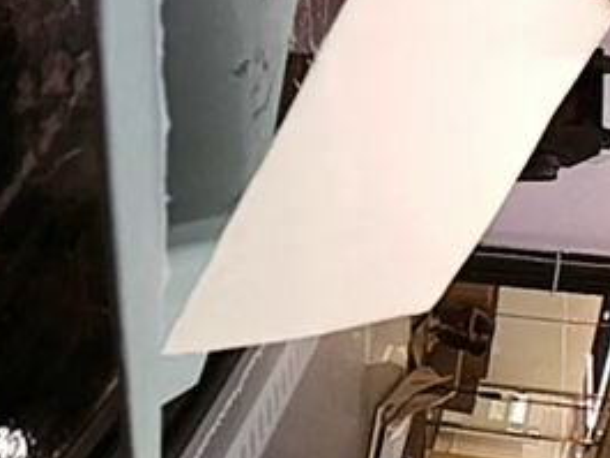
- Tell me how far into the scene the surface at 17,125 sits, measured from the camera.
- About 16.2 cm
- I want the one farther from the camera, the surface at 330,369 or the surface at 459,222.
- The surface at 330,369
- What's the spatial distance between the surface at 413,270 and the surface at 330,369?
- About 32.3 cm
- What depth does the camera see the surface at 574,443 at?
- About 405.4 cm
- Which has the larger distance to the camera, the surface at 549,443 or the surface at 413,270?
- The surface at 549,443
